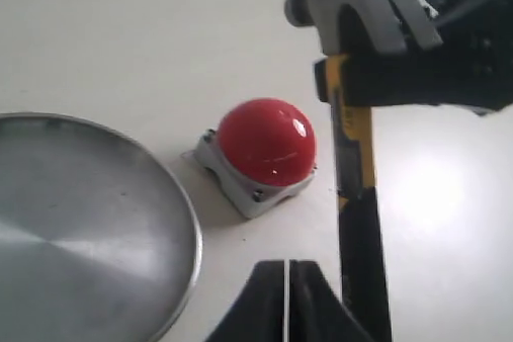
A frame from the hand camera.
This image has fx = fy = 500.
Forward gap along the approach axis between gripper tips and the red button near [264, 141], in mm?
285
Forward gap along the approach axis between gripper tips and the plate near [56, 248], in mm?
193
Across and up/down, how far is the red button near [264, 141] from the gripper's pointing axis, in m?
0.019 left, 0.053 down
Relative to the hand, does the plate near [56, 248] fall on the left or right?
left
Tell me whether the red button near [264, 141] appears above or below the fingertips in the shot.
above
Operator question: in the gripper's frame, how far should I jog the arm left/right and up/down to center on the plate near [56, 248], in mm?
154 left, 98 down
